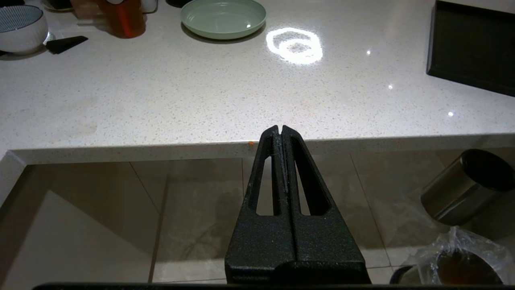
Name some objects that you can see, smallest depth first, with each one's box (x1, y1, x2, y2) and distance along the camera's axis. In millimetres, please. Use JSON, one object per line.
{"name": "white striped bowl", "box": [0, 6, 48, 54], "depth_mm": 482}
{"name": "black utensil", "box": [45, 36, 88, 54], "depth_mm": 529}
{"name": "black tray", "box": [427, 0, 515, 96], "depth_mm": 588}
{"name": "green plate", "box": [181, 0, 266, 39], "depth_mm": 627}
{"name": "trash bin with plastic bag", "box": [390, 226, 515, 285], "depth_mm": 851}
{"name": "metal trash can", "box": [421, 149, 515, 226], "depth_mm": 1028}

